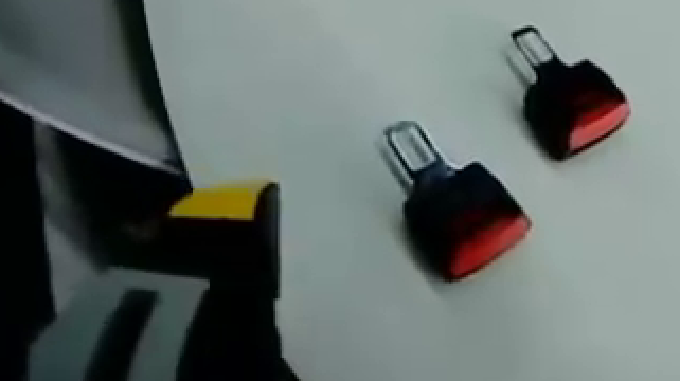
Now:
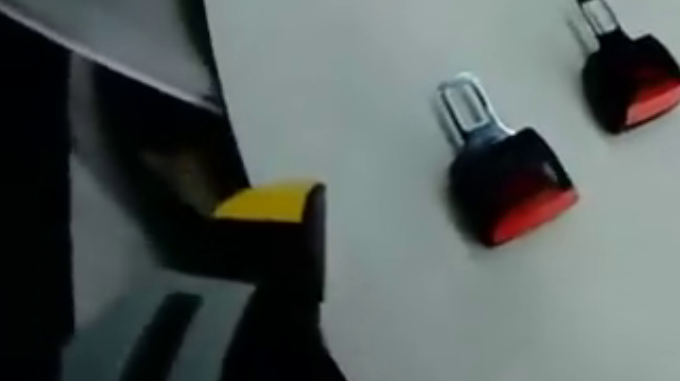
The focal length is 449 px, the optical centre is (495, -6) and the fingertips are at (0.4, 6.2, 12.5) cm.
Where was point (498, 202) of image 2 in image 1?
[453, 235]
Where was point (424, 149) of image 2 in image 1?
[377, 190]
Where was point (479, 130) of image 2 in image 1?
[427, 169]
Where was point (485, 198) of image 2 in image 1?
[440, 233]
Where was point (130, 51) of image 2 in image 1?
[89, 119]
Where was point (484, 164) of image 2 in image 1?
[435, 200]
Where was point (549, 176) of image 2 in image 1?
[499, 207]
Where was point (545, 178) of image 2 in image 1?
[495, 209]
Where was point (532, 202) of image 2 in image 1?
[486, 233]
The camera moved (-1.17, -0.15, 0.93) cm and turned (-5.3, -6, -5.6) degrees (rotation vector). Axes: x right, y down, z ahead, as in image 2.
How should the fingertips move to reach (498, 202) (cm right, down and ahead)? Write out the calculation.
Match in image 1: (453, 235)
Lens distortion: too large to triangulate
Depth ≈ 18.3 cm
Right of the camera ≈ 0.2 cm
Down from the camera ≈ 9.1 cm
From the fingertips = (right, down, depth) - fingertips = (0.2, 9.1, 18.3) - (0.4, 6.2, 12.5) = (-0.2, 2.9, 5.8) cm
Would the fingertips close on that exact spot? no
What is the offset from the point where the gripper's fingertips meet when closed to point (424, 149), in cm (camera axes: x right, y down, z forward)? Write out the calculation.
Match in image 1: (377, 190)
Lens distortion: too large to triangulate
Depth ≈ 21.5 cm
Right of the camera ≈ -3.6 cm
Down from the camera ≈ 7.8 cm
From the fingertips = (right, down, depth) - fingertips = (-3.6, 7.8, 21.5) - (0.4, 6.2, 12.5) = (-4.0, 1.6, 9.0) cm
Would the fingertips close on that exact spot? no
